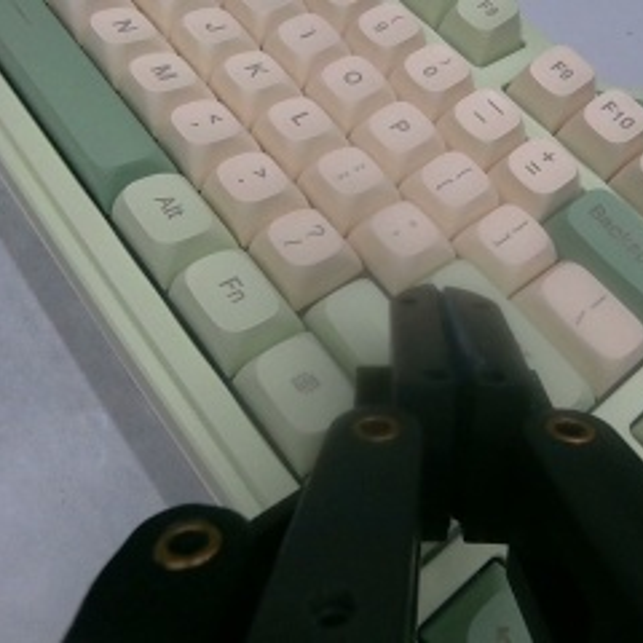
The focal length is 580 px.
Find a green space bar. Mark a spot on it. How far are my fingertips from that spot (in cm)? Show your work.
Where the fingertips would meet: at (436, 355), depth ≈ 11.2 cm
Green space bar: at (105, 143), depth ≈ 12.3 cm
Ahead = object depth - fingertip depth = 12.3 - 11.2 = 1.1 cm
Right of the fingertips ≈ -6.9 cm
Down from the fingertips ≈ -4.4 cm
Straight-line distance = sqrt(ahead^2 + right^2 + down^2) = sqrt(1.1^2 + (-6.9)^2 + (-4.4)^2) = 8.3 cm
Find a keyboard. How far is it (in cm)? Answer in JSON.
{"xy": [274, 159], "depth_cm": 13.4}
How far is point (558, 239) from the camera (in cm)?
13.0
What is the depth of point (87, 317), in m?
0.133
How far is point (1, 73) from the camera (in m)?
0.138
